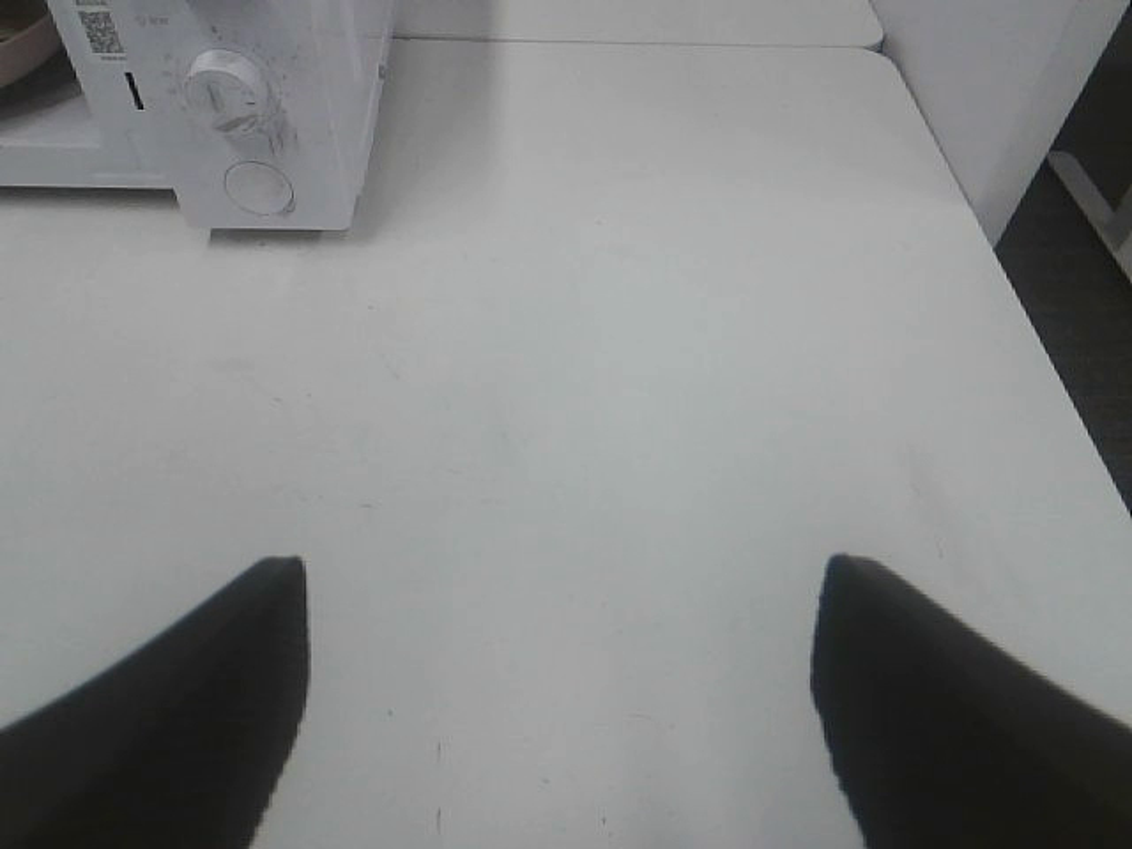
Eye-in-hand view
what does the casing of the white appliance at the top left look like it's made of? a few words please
painted metal or plastic, by the look of it
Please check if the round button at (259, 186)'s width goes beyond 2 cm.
yes
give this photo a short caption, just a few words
white appliance on a mostly bare white surface
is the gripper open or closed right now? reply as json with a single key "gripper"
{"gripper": "open"}
